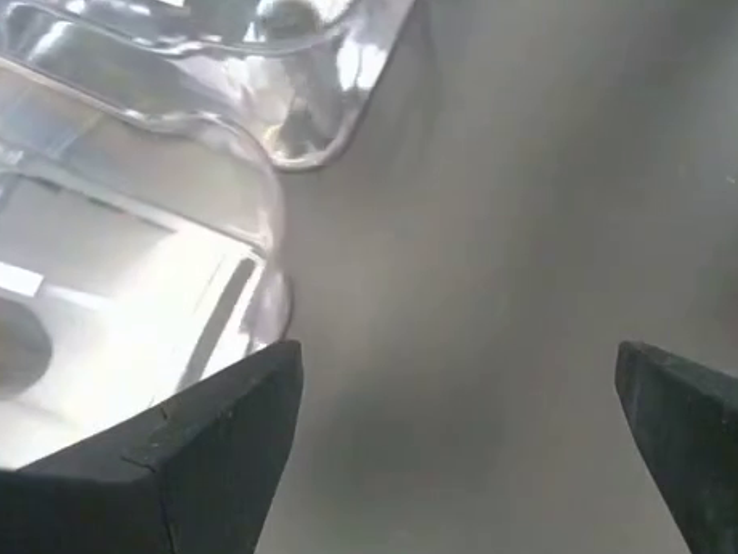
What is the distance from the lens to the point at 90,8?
0.27 m

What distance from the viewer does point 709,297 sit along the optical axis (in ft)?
0.78

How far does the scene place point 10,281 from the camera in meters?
0.24

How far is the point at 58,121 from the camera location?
0.835 feet

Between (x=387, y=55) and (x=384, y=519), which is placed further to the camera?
(x=387, y=55)

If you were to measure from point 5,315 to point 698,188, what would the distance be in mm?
329

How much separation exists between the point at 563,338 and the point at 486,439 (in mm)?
59

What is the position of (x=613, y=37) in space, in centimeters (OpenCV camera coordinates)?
(13.2, -12.9, 26.8)

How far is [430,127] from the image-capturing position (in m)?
0.26

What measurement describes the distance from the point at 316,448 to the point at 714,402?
177 millimetres

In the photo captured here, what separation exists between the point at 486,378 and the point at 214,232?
0.14 m

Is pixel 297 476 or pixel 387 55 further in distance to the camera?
pixel 387 55

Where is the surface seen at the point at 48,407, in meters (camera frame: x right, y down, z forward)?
(-0.133, 0.054, 0.228)

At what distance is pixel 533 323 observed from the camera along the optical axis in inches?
9.28

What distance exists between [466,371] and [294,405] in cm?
14.2

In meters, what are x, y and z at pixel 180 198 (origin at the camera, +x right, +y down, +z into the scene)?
(-0.086, -0.036, 0.247)

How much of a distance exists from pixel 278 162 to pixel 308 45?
0.06m

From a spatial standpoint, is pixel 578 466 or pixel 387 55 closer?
pixel 578 466

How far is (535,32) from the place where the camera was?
0.879 ft

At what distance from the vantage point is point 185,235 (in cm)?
24.3

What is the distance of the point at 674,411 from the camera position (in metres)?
0.08
